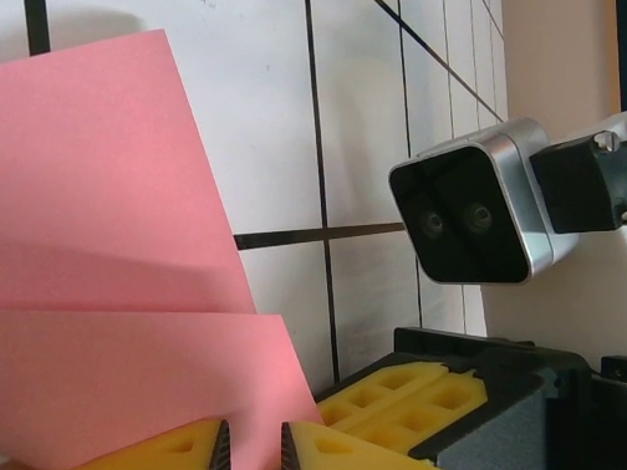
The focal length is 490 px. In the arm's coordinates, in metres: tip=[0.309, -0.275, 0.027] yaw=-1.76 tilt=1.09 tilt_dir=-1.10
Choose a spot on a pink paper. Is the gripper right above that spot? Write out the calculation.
Pink paper: pixel (42, 180)
Going straight down, the gripper lands at: (233, 439)
Offset right in the image: about -0.038 m
Offset up in the image: about 0.045 m
Image right, in the arm's axes = (cos(yaw), sin(yaw)) = (cos(-1.76), sin(-1.76)) = (-0.188, -0.982)
Image up, in the arm's axes = (-sin(yaw), cos(yaw)) = (0.982, -0.188)
Move = offset right * image right + offset up * image up = -0.038 * (-0.188, -0.982) + 0.045 * (0.982, -0.188) = (0.051, 0.029) m
New position = tip + move = (0.309, -0.275) + (0.051, 0.029) = (0.360, -0.246) m
Distance to move = sqrt(0.051^2 + 0.029^2) = 0.059 m
Lined up (within 0.02 m)? 0.059 >= 0.02, so no
